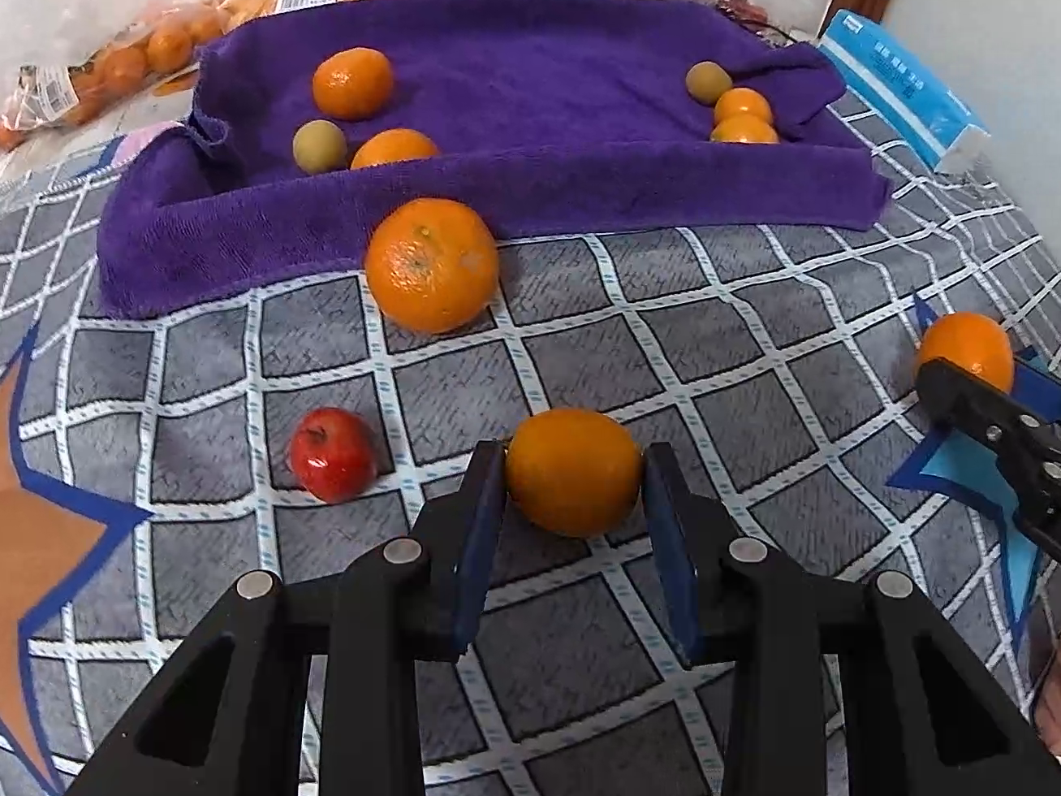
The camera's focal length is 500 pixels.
- Which side of the image would the purple terry towel at pixel [548, 188] move toward on its way to the small glossy red apple, the left or the right?
= left
- With respect to the small glossy red apple, where is the purple terry towel at pixel [548, 188] in depth from the camera: closer or farther?
= farther
- Would the gripper, opening to 2 centimetres, be too small for the large pebbled orange at pixel [431, 261]? Answer yes or no.
= Yes.
- Given that the checked cloth at pixel [743, 334] won't move, must the purple terry towel at pixel [548, 188] go left or right to reach it?
= right
- From the camera's view, to reach the large pebbled orange at pixel [431, 261], which way must the checked cloth at pixel [743, 334] travel horizontally?
= left
